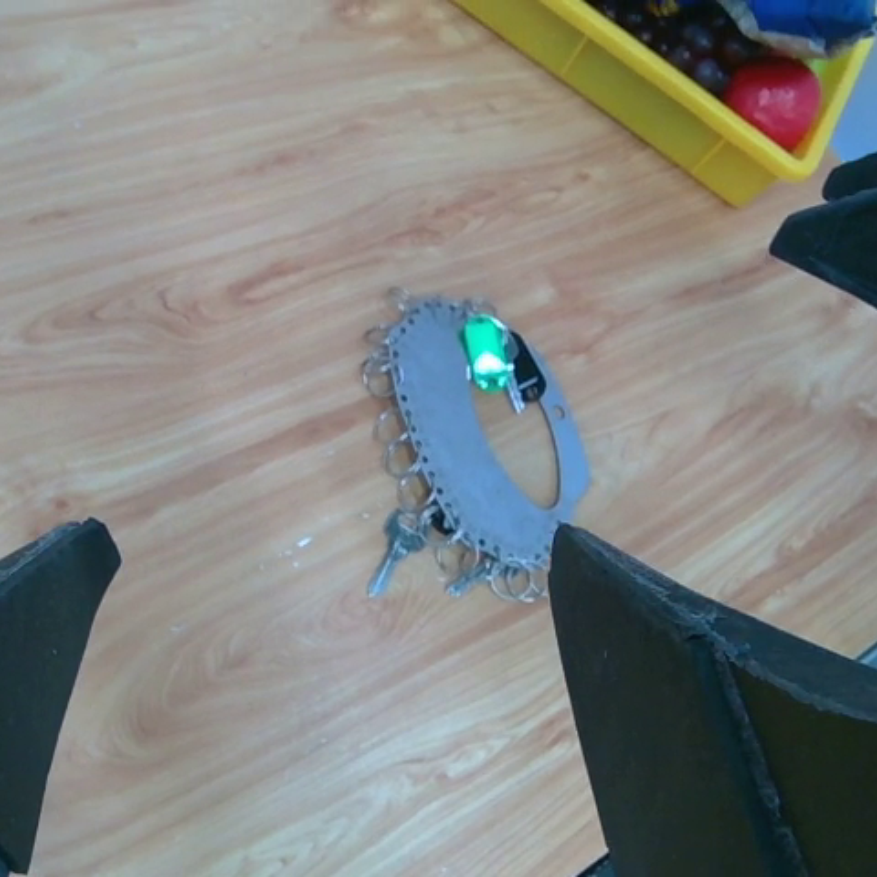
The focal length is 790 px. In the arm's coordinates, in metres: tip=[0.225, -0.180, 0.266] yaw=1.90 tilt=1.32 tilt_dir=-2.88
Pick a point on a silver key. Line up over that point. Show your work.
Silver key: at (408, 539)
Where the gripper would land: (197, 695)
Error right in the image ≈ 0.107 m
Error up in the image ≈ 0.085 m
Image right, in the arm's axes = (cos(yaw), sin(yaw)) = (cos(1.90), sin(1.90)) = (-0.323, 0.946)
Image up, in the arm's axes = (-sin(yaw), cos(yaw)) = (-0.946, -0.323)
Move = error right × image right + error up × image up = 0.107 × (-0.323, 0.946) + 0.085 × (-0.946, -0.323) = (-0.115, 0.074) m
Goal = tip + move = (0.225, -0.180) + (-0.115, 0.074) = (0.110, -0.106) m
Length of the move = √((-0.115)² + 0.074²) = 0.137 m
Already lined up (within 0.02 m)? 0.137 ≥ 0.02, so no
